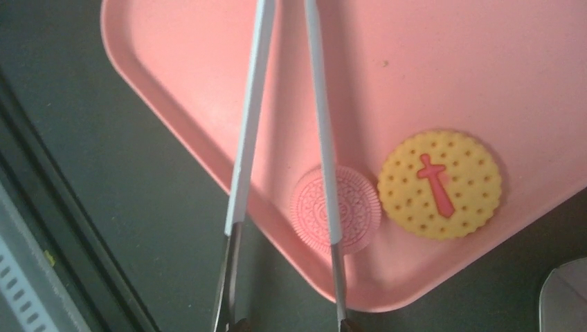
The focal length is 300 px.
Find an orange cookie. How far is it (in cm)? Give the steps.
Location: (439, 186)
Edges: (439, 131), (439, 238)
Apparent size = 238 − 131 = 107 px
True size ≈ 4.7 cm
Distance from the camera = focal length × true size / apparent size = 300 × 4.7 / 107 = 13.2 cm
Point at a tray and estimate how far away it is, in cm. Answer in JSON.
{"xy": [467, 66], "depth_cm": 12.2}
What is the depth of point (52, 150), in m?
0.210
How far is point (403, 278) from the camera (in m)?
0.142
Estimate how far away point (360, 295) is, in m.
0.146
